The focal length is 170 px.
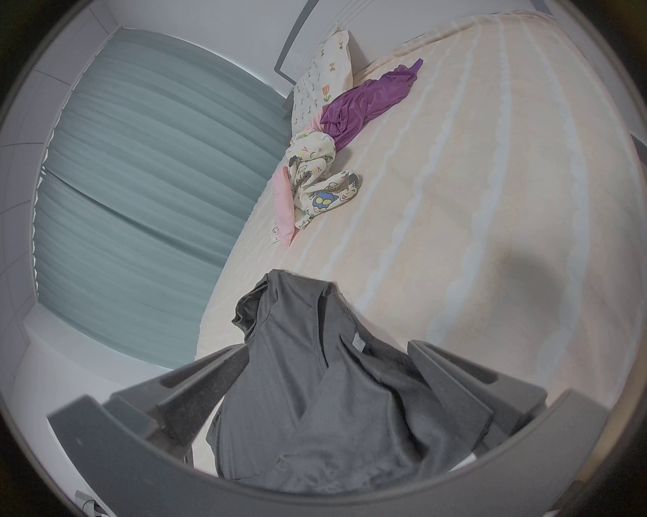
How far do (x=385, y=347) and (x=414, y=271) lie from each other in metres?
0.069

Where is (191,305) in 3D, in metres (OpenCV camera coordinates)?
(-1.349, 0.472, 1.492)

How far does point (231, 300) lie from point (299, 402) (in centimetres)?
53.1

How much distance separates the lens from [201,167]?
113.7 cm

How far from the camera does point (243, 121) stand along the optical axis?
114.1 centimetres

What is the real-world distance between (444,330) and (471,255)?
0.192 ft

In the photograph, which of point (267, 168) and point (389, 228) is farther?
point (267, 168)

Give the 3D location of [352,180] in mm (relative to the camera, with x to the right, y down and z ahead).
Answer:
(43, -116, 244)

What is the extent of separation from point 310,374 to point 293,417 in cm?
5.9

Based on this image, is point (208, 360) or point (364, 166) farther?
point (364, 166)

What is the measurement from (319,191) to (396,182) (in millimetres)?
137

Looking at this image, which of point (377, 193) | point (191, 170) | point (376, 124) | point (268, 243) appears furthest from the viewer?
point (191, 170)

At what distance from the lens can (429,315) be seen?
11.8 centimetres

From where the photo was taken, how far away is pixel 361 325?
15.7cm

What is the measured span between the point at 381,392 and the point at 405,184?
8.28 inches

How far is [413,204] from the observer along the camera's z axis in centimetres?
16.8

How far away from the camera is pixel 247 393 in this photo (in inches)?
10.20

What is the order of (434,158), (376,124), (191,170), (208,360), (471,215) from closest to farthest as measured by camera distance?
(208,360), (471,215), (434,158), (376,124), (191,170)

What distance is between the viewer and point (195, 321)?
1567 millimetres

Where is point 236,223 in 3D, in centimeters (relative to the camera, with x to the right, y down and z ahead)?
(-77.3, -31.0, 144.1)

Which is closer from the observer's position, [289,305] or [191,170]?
[289,305]

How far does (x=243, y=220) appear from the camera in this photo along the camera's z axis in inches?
57.45

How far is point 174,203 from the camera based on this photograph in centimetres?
113.6
